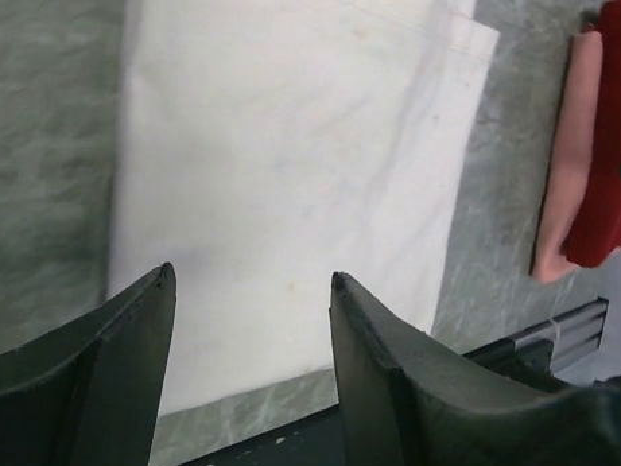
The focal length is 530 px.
distance camera to the spot at (x=267, y=30) ... 24 cm
excess range of the spot at (x=222, y=422) relative to the spot at (x=159, y=128) ... 8 cm
depth excess of the spot at (x=259, y=376) over the spot at (x=427, y=412) ... 21 cm
